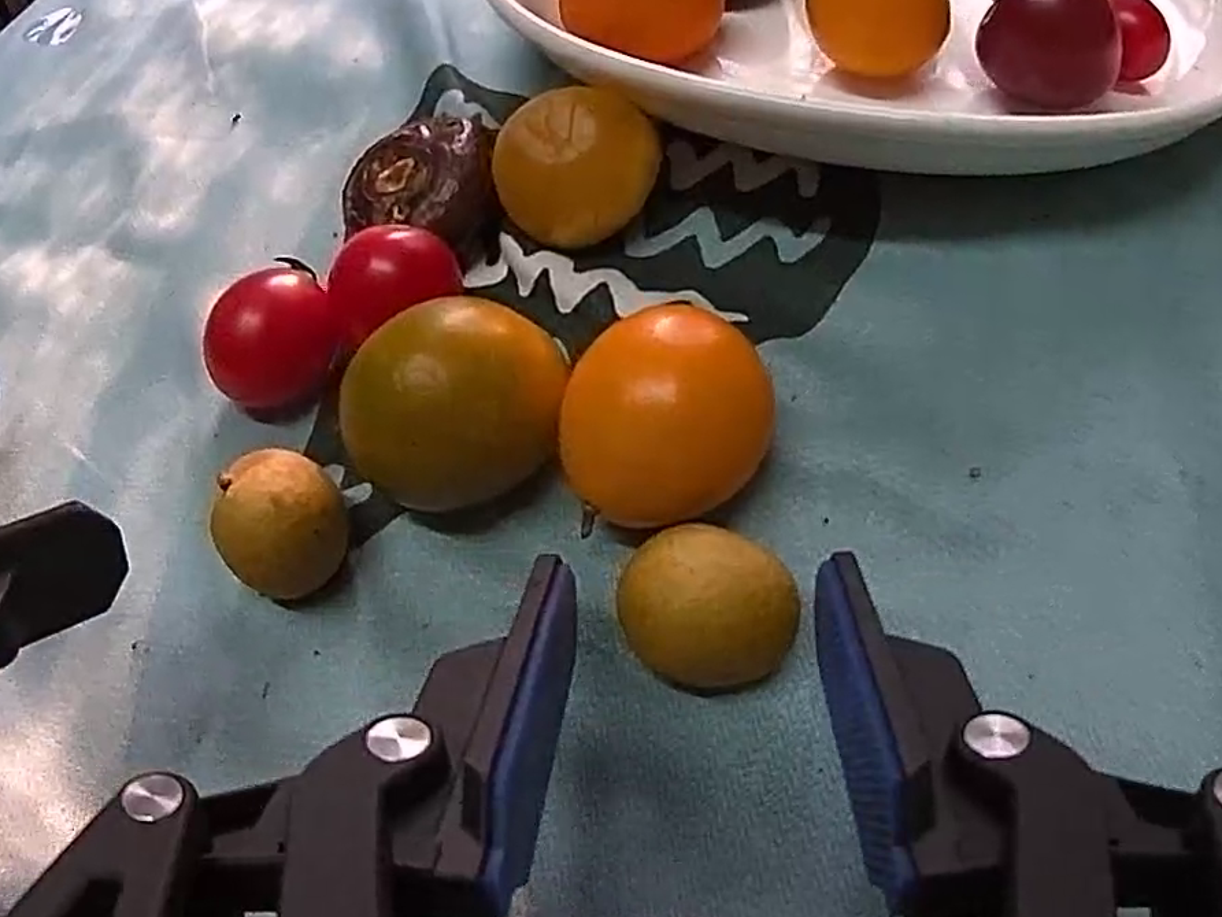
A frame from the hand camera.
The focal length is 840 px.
Input: To get to the similar yellow fruit @ (706, 599), must the dark red tomato @ (385, 272) move right or left in the picture?
Output: Right.
Input: The dark red tomato @ (385, 272) remains still. In the picture, must the similar yellow fruit @ (706, 599) travel down or up to get to it?
Output: Up.
Input: Is the similar yellow fruit @ (706, 599) too wide for a 0.05m grip? Write 1 for yes and 0 for no.
Output: 0
